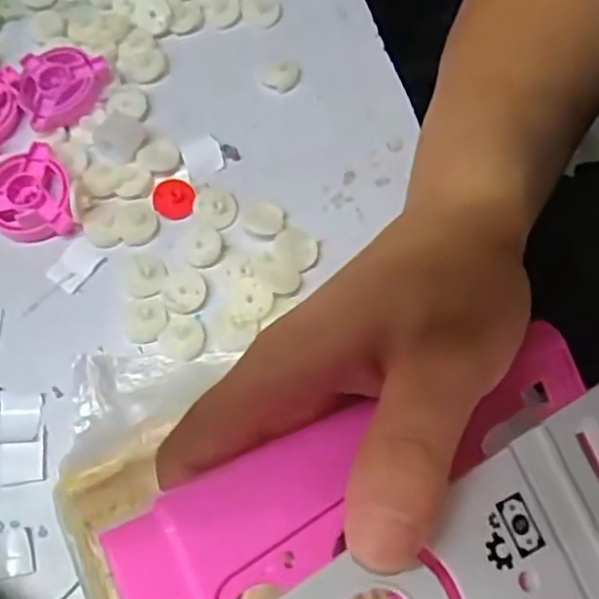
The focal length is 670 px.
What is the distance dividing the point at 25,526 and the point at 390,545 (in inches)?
8.62

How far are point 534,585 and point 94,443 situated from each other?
195 millimetres

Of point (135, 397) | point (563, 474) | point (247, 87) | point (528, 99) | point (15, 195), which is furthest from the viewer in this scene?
point (247, 87)

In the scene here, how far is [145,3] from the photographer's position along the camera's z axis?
404 millimetres

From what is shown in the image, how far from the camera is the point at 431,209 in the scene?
21.0 cm

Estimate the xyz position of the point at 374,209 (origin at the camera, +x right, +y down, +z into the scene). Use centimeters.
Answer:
(3.9, -4.9, 37.1)

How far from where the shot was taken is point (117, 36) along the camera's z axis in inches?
15.78

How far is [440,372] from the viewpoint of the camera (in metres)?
0.17

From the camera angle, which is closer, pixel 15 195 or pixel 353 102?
pixel 15 195

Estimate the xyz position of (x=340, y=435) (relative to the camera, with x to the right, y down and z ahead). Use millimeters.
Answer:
(11, 37, 185)

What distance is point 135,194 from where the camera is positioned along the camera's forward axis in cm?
36.6

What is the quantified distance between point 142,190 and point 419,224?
20.6 cm

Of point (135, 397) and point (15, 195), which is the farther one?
point (15, 195)

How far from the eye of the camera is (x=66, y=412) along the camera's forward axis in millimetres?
323

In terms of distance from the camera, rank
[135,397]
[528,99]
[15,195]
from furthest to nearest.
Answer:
[15,195], [135,397], [528,99]

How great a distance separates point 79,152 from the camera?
14.83 inches

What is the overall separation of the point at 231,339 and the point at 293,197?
0.09 metres

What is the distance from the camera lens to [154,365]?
1.083 ft

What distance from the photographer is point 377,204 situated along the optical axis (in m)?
0.37

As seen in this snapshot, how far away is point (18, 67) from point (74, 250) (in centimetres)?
12.1

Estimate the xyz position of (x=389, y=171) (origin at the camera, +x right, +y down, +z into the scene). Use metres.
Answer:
(0.049, -0.071, 0.379)

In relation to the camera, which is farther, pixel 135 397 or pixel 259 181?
pixel 259 181

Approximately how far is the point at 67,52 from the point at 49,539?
10.51 inches
